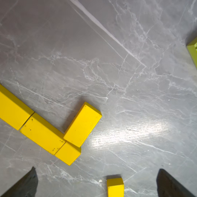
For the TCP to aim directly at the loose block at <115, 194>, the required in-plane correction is 3 cm to the right and 15 cm down.
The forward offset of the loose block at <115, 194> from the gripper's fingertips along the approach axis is 7 cm.
